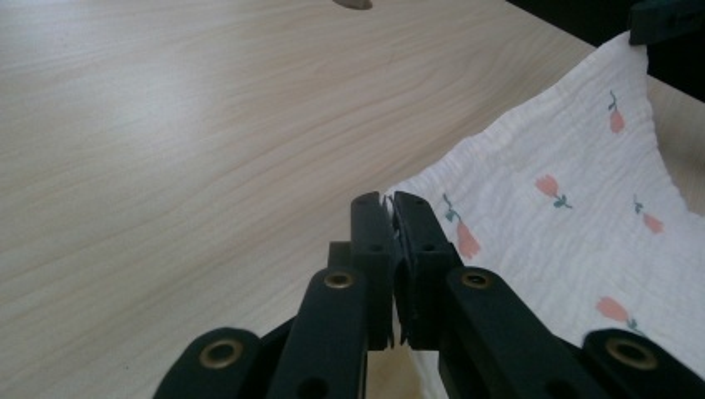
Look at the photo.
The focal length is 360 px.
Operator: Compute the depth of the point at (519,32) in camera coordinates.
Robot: 448 millimetres.
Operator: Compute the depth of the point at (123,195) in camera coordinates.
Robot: 176 millimetres.
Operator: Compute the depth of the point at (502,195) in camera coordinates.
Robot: 213 millimetres.
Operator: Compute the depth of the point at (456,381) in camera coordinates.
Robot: 69 millimetres.
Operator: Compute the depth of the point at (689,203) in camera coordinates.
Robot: 276 millimetres.
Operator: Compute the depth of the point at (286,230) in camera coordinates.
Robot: 184 millimetres.
